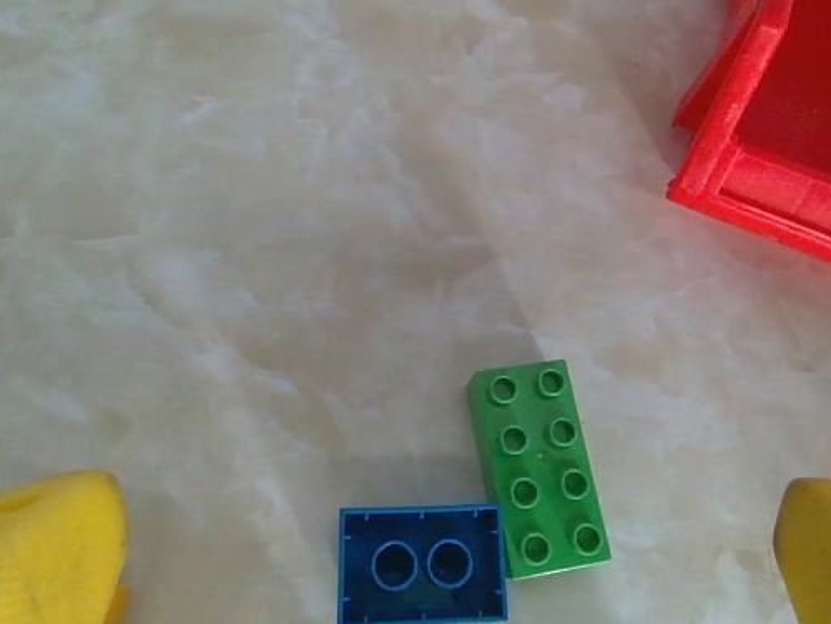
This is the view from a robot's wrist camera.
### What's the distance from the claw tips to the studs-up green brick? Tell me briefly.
4.7 in, roughly.

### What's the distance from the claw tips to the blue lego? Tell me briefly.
4.3 in, roughly.

